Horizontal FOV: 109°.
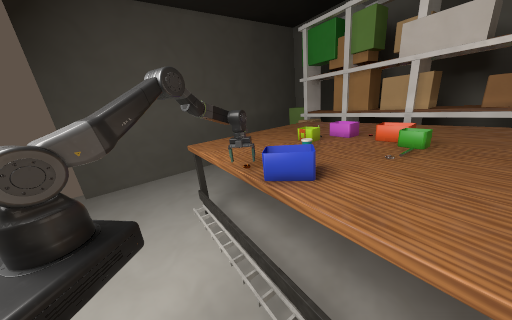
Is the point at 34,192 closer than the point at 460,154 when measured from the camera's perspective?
Yes

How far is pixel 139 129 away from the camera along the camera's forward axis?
2.964 metres

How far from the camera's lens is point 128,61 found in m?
2.724

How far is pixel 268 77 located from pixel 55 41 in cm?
336.4

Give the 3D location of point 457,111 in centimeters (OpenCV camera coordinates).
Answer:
(190.6, -45.9, 174.4)

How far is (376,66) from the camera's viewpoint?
2.152 metres

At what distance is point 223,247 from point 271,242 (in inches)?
16.66

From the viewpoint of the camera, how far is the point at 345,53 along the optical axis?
2.416 m

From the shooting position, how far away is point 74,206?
0.412 m

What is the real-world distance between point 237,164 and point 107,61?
286.3 centimetres

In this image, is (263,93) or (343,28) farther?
(263,93)

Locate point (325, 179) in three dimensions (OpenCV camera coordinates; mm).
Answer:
(293, 82, 777)

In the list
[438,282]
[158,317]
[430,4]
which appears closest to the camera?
[438,282]

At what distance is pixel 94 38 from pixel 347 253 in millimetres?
3842

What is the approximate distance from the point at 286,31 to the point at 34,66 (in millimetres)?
4293

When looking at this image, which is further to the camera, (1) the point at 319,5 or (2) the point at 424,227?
(1) the point at 319,5

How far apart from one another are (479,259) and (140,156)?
3572 millimetres

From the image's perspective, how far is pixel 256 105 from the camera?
411.7 cm

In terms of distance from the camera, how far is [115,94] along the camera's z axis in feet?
8.901

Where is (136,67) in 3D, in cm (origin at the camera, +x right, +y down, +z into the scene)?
(-180.9, -140.0, 279.1)

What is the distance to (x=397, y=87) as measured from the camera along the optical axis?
2.088m

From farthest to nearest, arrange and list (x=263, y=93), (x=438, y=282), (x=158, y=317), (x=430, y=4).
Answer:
(x=263, y=93)
(x=430, y=4)
(x=158, y=317)
(x=438, y=282)

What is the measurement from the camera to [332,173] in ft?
2.719
